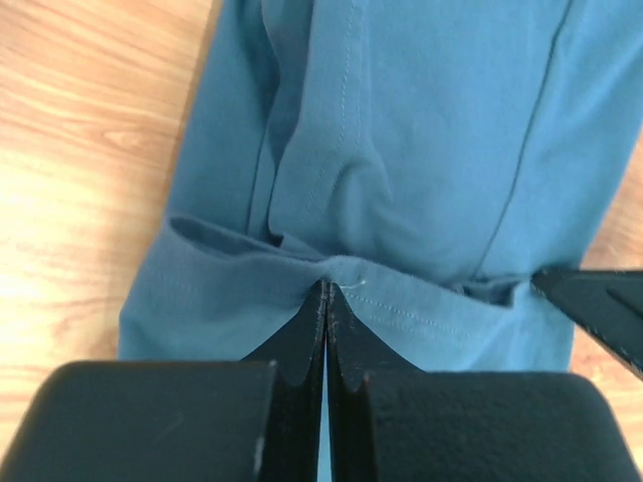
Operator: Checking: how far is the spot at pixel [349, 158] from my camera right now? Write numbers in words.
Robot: six inches
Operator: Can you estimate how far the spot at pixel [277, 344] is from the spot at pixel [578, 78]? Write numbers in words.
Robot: eight inches
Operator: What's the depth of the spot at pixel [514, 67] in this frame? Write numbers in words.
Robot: seven inches
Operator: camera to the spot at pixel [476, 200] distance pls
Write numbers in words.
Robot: eight inches
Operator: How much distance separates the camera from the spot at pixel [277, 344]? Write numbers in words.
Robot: four inches
